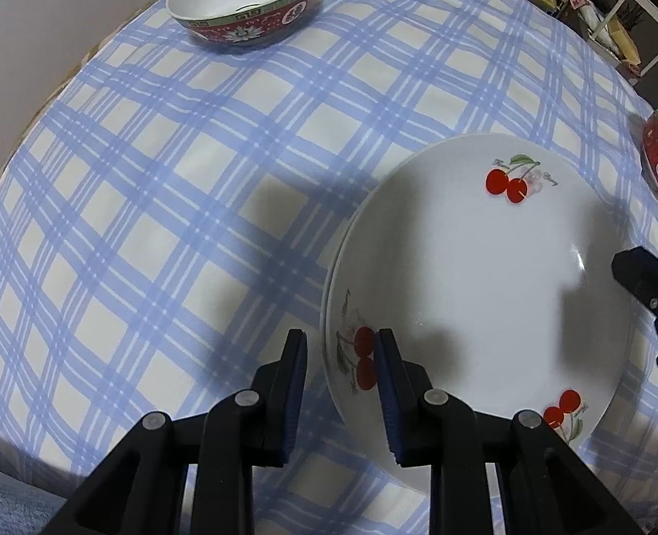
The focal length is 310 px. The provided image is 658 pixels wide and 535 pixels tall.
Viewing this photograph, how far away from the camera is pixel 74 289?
0.143 meters

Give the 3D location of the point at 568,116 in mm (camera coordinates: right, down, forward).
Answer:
(200, -125, 180)

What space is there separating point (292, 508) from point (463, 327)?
0.436ft

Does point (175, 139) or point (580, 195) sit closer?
point (580, 195)

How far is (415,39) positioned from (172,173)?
0.198 meters

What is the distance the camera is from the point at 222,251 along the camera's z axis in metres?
0.156

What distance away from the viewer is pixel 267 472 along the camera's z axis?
0.435ft

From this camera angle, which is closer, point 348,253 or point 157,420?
point 157,420

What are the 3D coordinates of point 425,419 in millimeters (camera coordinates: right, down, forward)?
(23, 37, 67)

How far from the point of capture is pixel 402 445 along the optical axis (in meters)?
0.062

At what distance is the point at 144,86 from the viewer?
17.7 centimetres

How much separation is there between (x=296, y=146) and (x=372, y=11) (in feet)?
0.492

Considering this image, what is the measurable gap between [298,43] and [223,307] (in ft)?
0.596

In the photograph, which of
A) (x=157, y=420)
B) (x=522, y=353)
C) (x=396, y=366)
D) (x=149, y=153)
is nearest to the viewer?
(x=157, y=420)

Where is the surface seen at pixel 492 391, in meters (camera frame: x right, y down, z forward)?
(0.081, 0.062, 0.132)

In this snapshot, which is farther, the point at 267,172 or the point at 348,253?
the point at 267,172

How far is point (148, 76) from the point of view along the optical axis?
17.9 centimetres

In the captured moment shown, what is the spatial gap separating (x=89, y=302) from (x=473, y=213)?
0.709 feet

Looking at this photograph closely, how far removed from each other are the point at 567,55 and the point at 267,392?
398 millimetres

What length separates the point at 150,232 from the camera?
0.505ft

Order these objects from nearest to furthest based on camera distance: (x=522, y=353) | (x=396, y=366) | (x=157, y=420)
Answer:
(x=157, y=420) < (x=396, y=366) < (x=522, y=353)

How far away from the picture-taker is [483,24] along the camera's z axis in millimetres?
198

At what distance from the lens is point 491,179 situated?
13.6 centimetres
